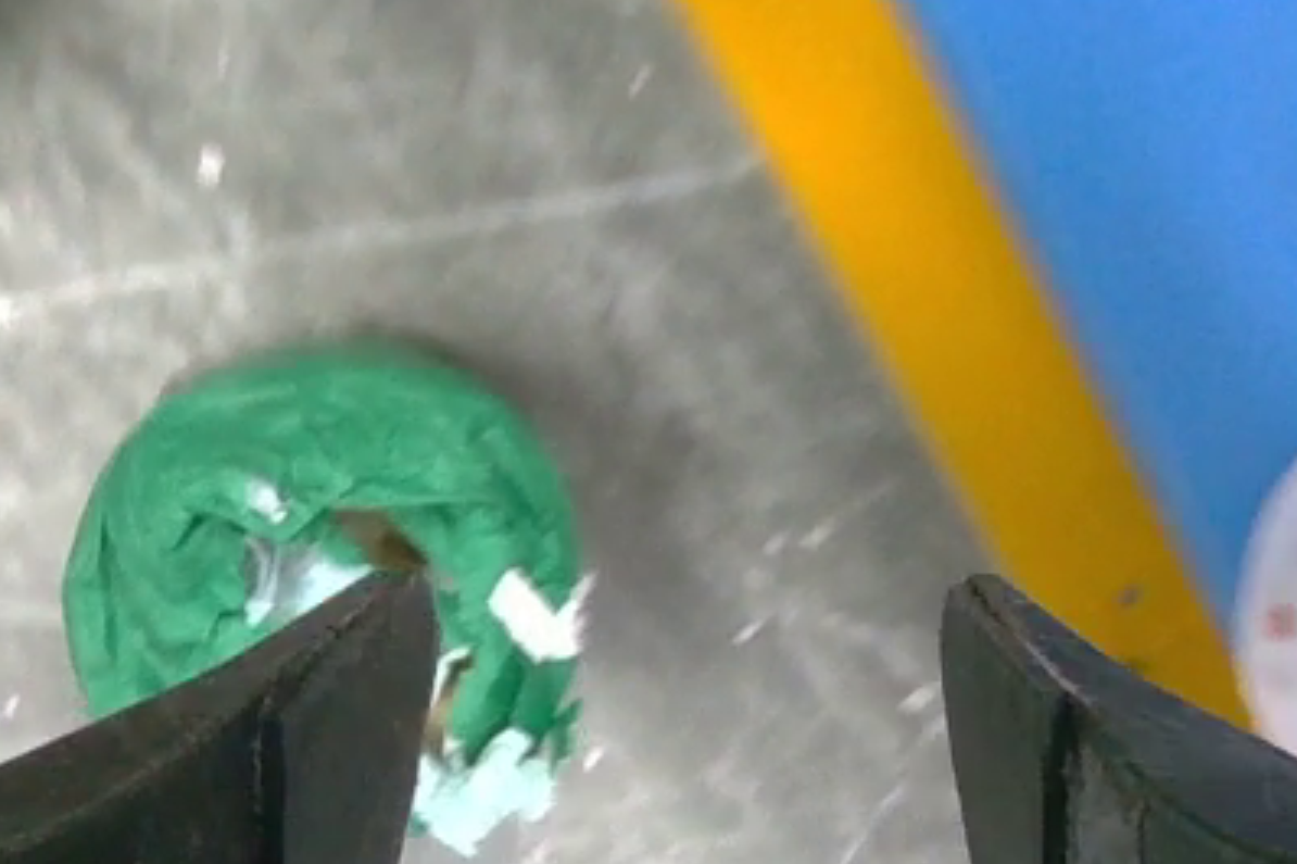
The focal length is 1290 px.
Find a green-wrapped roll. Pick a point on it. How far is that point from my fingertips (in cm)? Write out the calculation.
Where the fingertips would meet: pixel (711, 582), depth ≈ 14.9 cm
Green-wrapped roll: pixel (304, 471), depth ≈ 24.7 cm
Ahead = object depth - fingertip depth = 24.7 - 14.9 = 9.8 cm
Right of the fingertips ≈ -8.1 cm
Down from the fingertips ≈ -1.0 cm
Straight-line distance = √(ahead² + right² + down²) = √(9.8² + (-8.1)² + (-1.0)²) = 12.8 cm
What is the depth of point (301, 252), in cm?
37.7
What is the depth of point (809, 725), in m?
0.46
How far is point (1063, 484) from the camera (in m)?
0.47
